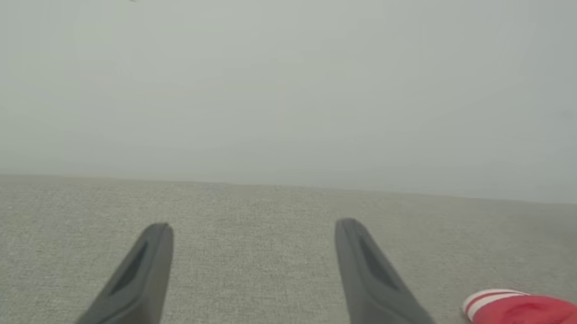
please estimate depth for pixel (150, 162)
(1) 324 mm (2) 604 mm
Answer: 2
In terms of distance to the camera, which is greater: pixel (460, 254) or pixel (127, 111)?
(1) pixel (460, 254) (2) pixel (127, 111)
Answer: 2
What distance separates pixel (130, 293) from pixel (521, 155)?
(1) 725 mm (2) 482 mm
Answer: 1
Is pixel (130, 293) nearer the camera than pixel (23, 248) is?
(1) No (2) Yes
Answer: 2
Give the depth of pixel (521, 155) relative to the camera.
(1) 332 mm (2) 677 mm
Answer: 2
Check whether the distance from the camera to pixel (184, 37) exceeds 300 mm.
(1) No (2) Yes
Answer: 2
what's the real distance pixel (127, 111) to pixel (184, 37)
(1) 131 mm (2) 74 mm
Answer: 1
